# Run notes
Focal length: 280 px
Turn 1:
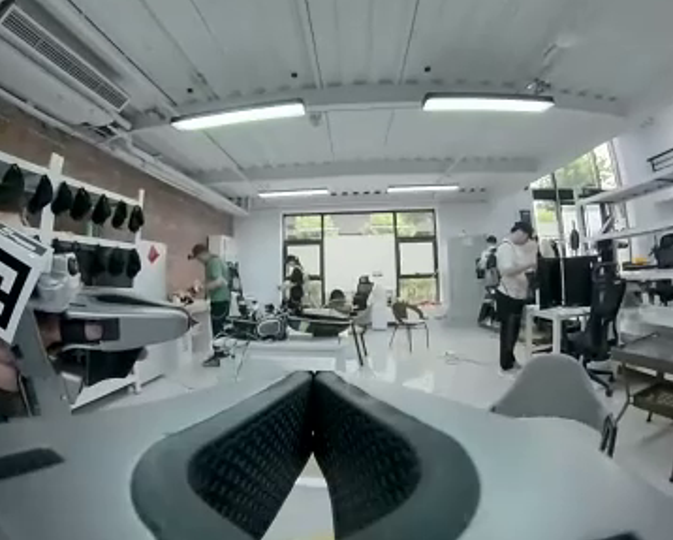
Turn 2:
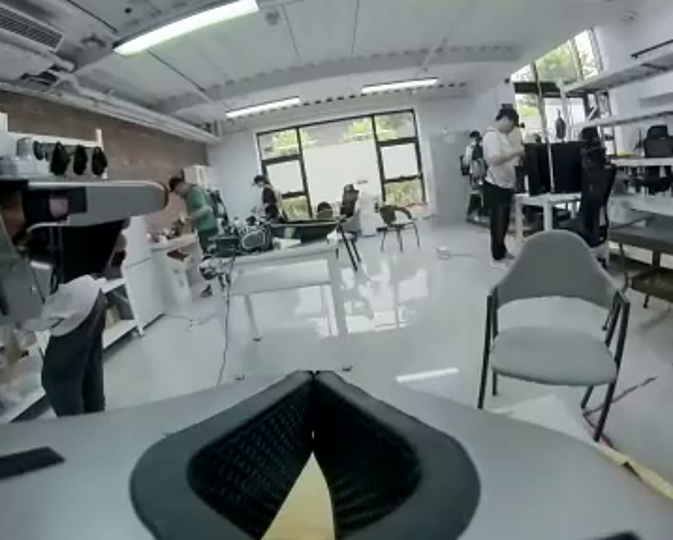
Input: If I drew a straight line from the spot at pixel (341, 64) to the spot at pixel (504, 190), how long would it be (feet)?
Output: Roughly 9.1 ft
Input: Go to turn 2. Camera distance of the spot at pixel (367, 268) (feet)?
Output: Roughly 12.1 ft
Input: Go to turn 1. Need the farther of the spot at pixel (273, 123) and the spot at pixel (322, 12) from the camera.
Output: The spot at pixel (273, 123)
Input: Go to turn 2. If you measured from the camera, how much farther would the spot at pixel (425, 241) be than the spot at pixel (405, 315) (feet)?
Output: Roughly 6.8 ft
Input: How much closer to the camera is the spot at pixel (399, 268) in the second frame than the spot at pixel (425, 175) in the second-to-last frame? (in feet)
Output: 2.5 ft
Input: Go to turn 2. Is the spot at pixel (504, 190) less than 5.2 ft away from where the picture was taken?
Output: No
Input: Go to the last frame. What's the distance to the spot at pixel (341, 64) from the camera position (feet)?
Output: Roughly 11.2 ft
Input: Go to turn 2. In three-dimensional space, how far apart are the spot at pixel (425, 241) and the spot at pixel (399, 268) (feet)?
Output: Roughly 4.0 ft
